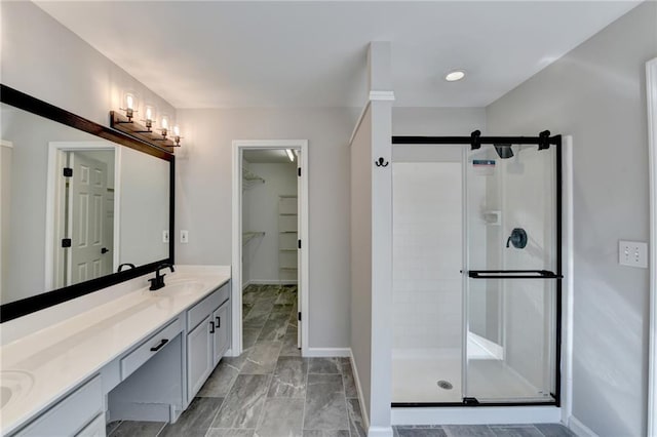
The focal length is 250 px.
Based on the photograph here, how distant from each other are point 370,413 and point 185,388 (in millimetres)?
1258

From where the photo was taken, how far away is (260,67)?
189 centimetres

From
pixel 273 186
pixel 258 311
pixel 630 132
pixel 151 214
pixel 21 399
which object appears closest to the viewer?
pixel 21 399

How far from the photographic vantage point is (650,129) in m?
1.27

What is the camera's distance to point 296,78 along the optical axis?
6.67 feet

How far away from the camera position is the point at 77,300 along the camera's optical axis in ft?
4.96

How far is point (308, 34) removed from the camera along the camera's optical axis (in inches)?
60.2

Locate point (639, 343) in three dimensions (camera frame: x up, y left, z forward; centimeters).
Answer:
(-67, -166, 133)

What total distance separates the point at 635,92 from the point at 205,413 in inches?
130

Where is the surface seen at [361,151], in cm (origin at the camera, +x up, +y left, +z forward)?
(50, -25, 184)

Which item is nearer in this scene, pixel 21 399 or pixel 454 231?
pixel 21 399

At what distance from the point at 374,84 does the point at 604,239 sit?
1.68m

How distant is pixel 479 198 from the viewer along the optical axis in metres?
1.87

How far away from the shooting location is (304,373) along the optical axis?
2.23 metres

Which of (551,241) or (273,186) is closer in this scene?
(551,241)

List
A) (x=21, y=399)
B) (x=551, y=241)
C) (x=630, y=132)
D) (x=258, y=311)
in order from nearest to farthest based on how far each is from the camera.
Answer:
(x=21, y=399)
(x=630, y=132)
(x=551, y=241)
(x=258, y=311)

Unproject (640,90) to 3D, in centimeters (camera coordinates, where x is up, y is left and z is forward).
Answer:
(68, -166, 133)

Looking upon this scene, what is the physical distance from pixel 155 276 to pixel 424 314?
8.50 feet

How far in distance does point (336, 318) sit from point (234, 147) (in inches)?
79.4

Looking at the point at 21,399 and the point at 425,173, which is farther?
the point at 425,173

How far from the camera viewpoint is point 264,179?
16.8 feet

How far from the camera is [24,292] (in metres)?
1.25

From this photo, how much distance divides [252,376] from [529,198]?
8.84 ft
